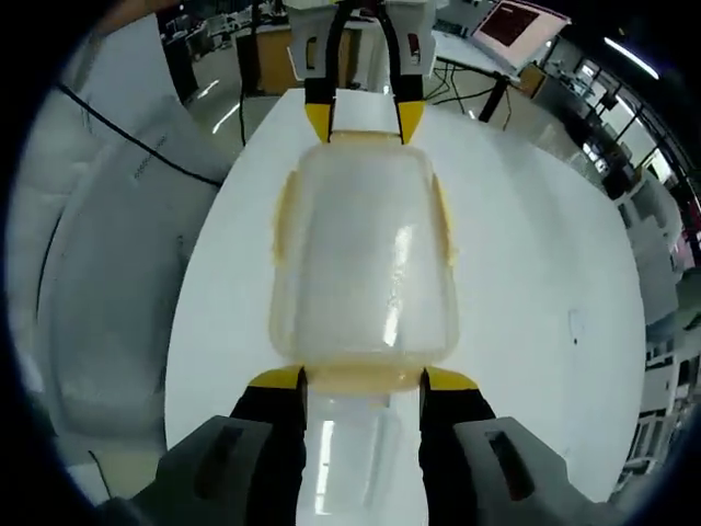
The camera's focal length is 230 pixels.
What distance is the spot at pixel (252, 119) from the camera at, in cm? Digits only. 135.9
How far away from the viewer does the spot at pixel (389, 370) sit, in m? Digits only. 0.118
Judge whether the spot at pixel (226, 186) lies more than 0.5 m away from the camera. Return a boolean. False
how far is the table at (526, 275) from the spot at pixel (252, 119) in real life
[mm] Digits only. 1881
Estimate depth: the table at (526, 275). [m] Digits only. 0.280
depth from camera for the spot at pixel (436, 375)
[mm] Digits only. 93
